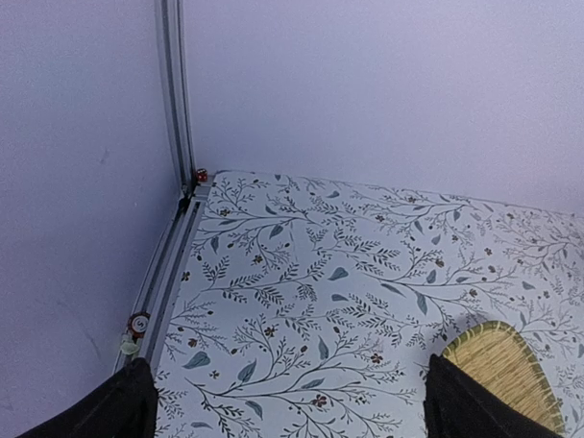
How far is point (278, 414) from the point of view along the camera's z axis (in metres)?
0.32

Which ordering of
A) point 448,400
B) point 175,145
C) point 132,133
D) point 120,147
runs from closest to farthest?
point 448,400 < point 120,147 < point 132,133 < point 175,145

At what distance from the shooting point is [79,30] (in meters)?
0.22

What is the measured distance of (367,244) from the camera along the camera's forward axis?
19.93 inches

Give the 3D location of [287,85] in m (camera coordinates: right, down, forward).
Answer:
(-0.006, -0.205, 0.477)

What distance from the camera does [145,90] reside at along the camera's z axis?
1.294 ft

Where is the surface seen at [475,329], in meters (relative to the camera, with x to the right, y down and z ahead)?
(0.245, 0.148, 0.373)

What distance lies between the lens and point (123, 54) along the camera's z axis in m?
0.31

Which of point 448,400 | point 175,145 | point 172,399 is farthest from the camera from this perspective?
point 175,145

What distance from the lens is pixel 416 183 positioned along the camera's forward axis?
599 millimetres

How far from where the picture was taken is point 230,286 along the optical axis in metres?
0.43

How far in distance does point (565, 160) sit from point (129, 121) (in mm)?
801

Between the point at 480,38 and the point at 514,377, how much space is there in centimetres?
49.1

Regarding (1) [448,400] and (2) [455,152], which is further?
(2) [455,152]

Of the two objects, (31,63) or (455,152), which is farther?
(455,152)

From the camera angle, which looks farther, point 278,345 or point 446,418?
point 278,345

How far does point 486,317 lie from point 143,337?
503 millimetres

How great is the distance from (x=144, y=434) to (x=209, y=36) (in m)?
0.48

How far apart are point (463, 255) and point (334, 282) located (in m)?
0.24

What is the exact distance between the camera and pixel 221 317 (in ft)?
1.31

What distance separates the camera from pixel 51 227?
0.24 metres

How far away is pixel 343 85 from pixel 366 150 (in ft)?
0.43

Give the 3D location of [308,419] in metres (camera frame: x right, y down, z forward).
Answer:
(0.019, 0.224, 0.320)
